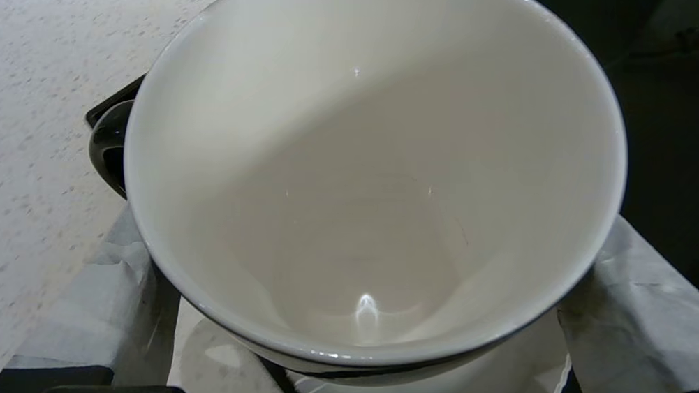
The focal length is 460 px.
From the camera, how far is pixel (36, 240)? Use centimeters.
~22.7 centimeters
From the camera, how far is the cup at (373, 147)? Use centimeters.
~14.5 centimeters
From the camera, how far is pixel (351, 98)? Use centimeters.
~13.3 centimeters
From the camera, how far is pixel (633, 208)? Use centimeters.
~20.7 centimeters
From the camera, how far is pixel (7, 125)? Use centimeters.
~26.5 centimeters
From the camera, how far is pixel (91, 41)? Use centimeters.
~29.2 centimeters
